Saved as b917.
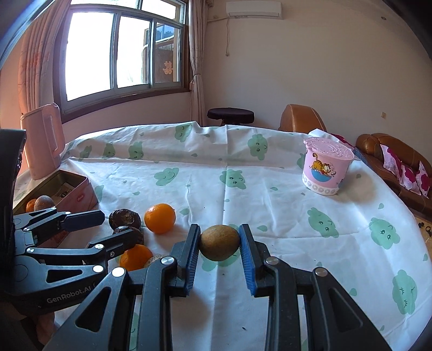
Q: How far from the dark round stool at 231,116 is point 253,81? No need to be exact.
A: 74 centimeters.
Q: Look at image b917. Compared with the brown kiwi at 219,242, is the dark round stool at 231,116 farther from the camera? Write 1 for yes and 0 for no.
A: 1
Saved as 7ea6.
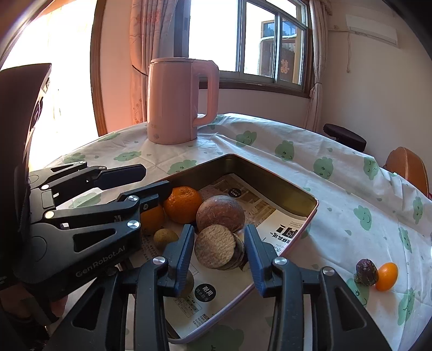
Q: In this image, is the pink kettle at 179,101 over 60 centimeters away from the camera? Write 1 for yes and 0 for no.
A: 0
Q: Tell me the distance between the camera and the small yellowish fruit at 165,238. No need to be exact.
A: 15 centimeters.
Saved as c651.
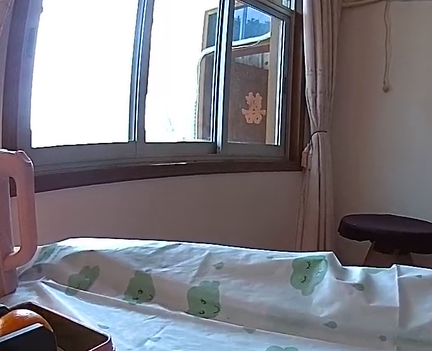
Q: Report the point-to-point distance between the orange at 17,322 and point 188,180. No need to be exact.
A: 165 centimeters.
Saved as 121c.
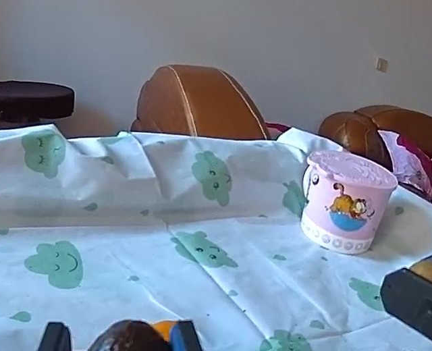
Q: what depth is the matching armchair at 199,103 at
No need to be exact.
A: 139 centimeters.
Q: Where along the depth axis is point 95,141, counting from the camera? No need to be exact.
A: 42 centimeters.
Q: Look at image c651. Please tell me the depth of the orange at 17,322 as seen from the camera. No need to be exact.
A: 15 centimeters.
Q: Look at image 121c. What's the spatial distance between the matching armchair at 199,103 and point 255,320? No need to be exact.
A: 117 centimeters.
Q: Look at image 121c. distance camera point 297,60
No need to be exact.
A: 262 centimeters.
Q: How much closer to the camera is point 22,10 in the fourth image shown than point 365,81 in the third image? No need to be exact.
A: 38 centimeters.
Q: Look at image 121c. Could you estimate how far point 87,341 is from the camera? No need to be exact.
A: 22 centimeters.
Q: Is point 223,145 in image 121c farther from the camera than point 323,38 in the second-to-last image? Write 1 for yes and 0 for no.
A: 0
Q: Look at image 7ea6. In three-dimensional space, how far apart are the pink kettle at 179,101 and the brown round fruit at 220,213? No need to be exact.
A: 30 centimeters.
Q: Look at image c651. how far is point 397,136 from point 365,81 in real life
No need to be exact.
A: 45 centimeters.
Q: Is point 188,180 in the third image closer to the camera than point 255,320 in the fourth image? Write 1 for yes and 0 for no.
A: 0
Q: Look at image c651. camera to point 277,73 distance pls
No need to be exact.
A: 243 centimeters.
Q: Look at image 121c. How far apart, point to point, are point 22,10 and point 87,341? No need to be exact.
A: 243 centimeters.
